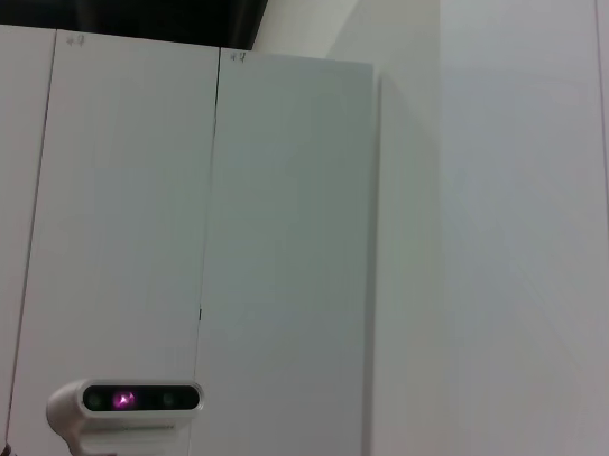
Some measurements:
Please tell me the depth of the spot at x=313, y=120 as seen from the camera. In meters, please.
1.204 meters
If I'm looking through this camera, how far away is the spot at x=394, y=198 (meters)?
1.127 meters
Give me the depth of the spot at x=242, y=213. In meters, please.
1.153 meters
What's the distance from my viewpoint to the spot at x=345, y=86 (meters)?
1.226 meters
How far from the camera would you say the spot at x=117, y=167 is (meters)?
1.123 meters
